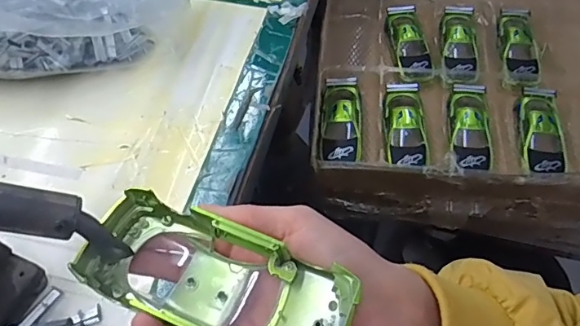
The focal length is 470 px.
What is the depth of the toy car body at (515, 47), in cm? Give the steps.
Edge pixels: (515, 9), (522, 85)
True size ≈ 11.0 cm
Size in pixels = √((522 - 515)² + (85 - 9)²) = 76 px
Depth = focal length × true size / size in pixels = 470 × 11.0 / 76 = 68.0 cm
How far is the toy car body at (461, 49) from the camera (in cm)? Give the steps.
Edge pixels: (456, 6), (460, 82)
True size ≈ 11.1 cm
Size in pixels = √((460 - 456)² + (82 - 6)²) = 76 px
Depth = focal length × true size / size in pixels = 470 × 11.1 / 76 = 68.6 cm
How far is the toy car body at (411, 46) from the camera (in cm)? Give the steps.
Edge pixels: (397, 6), (418, 79)
True size ≈ 11.2 cm
Size in pixels = √((418 - 397)² + (79 - 6)²) = 76 px
Depth = focal length × true size / size in pixels = 470 × 11.2 / 76 = 69.3 cm
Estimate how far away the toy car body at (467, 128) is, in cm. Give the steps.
Edge pixels: (466, 84), (472, 170)
True size ≈ 10.9 cm
Size in pixels = √((472 - 466)² + (170 - 84)²) = 86 px
Depth = focal length × true size / size in pixels = 470 × 10.9 / 86 = 59.6 cm
